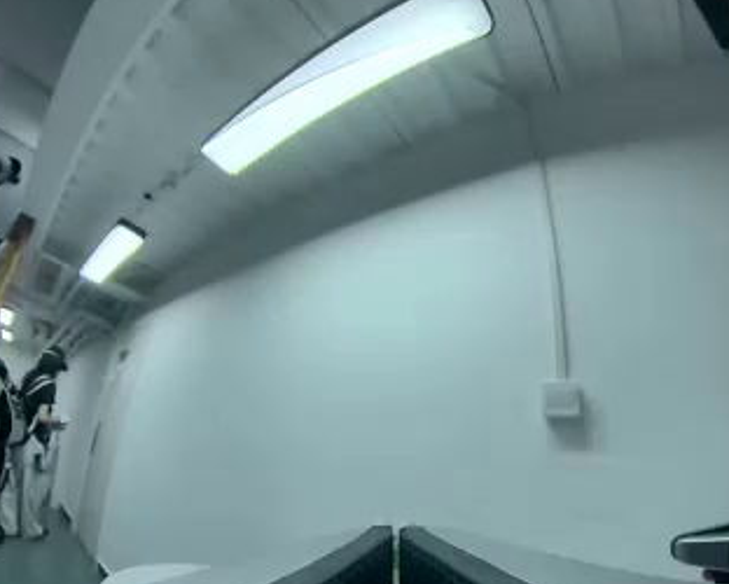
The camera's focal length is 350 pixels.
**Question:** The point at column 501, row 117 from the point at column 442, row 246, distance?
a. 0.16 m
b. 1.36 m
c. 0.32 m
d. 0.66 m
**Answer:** d.

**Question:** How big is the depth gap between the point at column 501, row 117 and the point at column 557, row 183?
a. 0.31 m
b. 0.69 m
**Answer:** a.

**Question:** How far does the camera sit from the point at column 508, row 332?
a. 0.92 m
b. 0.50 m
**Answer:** a.

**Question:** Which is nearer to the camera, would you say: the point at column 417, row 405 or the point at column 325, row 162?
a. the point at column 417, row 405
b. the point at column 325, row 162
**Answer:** a.

